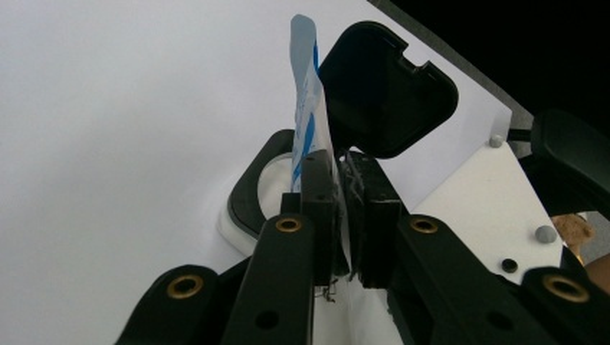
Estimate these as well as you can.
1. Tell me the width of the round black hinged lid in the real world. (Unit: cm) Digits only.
7.3
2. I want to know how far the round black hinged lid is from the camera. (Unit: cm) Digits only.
17.3
